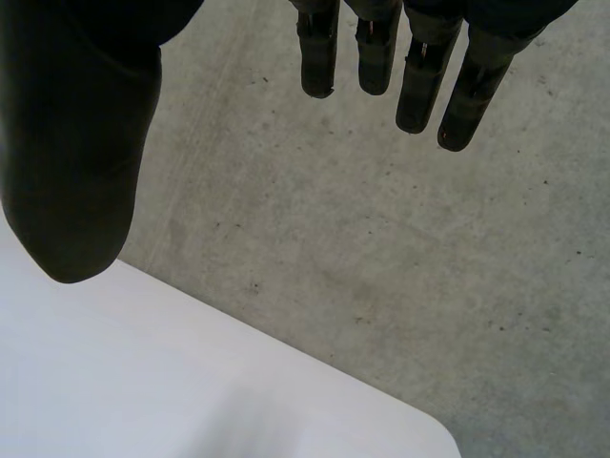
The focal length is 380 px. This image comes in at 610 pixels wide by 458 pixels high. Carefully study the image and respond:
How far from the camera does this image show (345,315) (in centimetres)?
69.6

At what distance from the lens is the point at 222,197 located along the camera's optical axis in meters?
0.693

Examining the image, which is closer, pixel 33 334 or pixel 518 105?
pixel 33 334

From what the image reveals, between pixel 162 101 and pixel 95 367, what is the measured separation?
0.455 meters

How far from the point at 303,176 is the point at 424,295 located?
0.302 metres

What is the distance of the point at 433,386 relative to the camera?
2.277 ft

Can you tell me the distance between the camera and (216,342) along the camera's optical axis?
0.643 metres

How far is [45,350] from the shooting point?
18.74 inches

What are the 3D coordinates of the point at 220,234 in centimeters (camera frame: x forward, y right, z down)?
(70.4, -15.1, 1.6)

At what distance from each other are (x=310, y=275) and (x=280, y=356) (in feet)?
0.512

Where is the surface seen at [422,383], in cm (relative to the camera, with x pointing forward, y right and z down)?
(69.6, 22.5, 29.3)

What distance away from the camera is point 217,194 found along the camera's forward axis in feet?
2.274

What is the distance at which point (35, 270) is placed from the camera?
595 millimetres

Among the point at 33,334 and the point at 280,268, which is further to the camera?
the point at 280,268

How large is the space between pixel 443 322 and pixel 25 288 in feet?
2.238

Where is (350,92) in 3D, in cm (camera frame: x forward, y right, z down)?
(63.4, 8.2, -22.6)

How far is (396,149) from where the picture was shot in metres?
0.639

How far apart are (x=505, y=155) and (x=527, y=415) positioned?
0.473 m

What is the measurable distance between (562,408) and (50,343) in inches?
32.98

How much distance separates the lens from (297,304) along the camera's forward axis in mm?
705

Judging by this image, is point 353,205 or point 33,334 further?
point 353,205
